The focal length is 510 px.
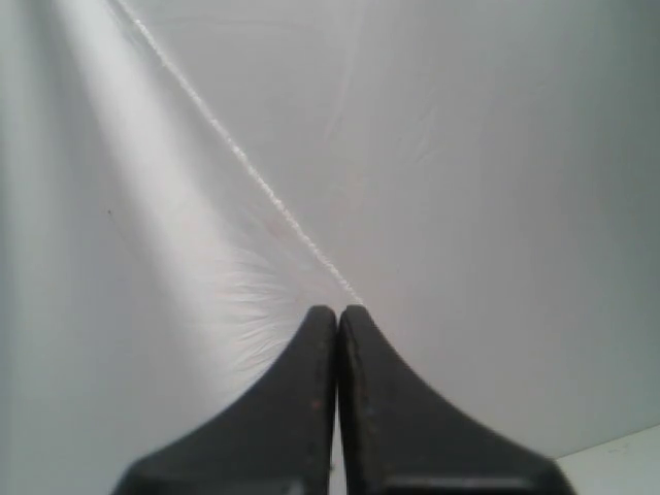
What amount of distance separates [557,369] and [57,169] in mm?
593

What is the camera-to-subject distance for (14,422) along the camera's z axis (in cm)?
60.7

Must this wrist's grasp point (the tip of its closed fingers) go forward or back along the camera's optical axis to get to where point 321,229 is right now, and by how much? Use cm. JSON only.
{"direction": "forward", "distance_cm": 43.8}

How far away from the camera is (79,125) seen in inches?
21.74

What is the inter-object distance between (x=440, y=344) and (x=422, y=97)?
0.27 meters

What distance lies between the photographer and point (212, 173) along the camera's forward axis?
1.814 feet

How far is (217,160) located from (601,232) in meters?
0.41

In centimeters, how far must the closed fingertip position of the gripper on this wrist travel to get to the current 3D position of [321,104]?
44.4

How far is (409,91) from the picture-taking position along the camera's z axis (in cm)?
52.2

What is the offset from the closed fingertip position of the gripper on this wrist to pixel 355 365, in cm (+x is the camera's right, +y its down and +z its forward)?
(0.3, -1.0, -3.1)

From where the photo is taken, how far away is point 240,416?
0.231 feet

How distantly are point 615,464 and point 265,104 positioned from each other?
21.21 inches

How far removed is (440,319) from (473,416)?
12.3 cm

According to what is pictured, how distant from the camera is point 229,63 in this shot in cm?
53.5

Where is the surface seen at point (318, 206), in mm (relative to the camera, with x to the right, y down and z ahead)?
(-12, -23, 554)

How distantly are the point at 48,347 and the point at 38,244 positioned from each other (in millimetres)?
118

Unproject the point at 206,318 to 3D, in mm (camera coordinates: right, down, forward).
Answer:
(-136, 100, 567)

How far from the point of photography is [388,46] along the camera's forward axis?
0.52 metres

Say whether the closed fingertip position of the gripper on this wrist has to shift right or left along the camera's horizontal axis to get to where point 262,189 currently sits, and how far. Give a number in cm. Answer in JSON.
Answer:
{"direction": "left", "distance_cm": 7.4}

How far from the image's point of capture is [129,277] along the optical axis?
56.9 cm

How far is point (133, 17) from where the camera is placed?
0.54m

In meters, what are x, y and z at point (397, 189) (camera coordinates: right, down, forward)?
(0.073, -0.042, 0.542)
